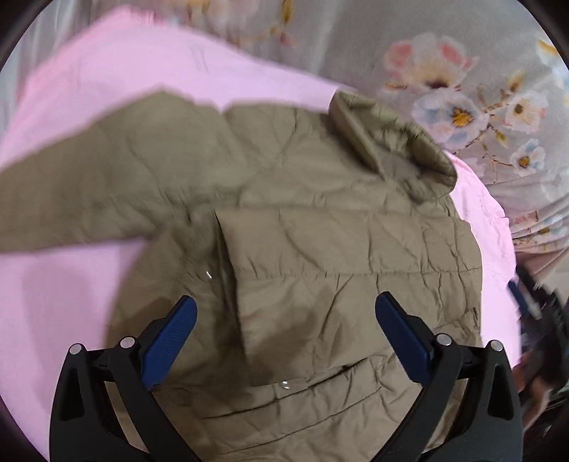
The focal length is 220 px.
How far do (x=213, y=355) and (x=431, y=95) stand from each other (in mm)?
598

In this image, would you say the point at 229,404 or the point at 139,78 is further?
the point at 139,78

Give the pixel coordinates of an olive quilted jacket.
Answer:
(320, 220)

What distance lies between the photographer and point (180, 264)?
140mm

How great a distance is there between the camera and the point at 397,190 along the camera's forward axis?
0.29 m

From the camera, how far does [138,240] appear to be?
0.511 feet

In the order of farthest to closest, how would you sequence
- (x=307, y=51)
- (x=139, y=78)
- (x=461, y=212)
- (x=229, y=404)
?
(x=461, y=212) → (x=307, y=51) → (x=139, y=78) → (x=229, y=404)

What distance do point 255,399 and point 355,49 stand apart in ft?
1.79

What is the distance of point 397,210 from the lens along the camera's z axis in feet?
0.88

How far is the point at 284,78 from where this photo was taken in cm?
34.5

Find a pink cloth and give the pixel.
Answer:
(117, 70)

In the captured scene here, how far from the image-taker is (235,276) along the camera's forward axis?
0.15 m

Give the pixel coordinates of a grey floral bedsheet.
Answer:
(462, 88)

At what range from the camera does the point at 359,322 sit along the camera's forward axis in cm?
15.4

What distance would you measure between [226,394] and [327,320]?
0.09m

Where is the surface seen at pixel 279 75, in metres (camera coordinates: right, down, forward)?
(-0.010, -0.299, 0.345)

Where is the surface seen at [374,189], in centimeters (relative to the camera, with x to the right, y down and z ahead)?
(11.7, -5.4, 26.5)

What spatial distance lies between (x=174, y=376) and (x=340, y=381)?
121mm

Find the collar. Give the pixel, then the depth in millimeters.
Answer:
(395,149), 336 millimeters

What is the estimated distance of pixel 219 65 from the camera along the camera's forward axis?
285 mm

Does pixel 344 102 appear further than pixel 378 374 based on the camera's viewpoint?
Yes
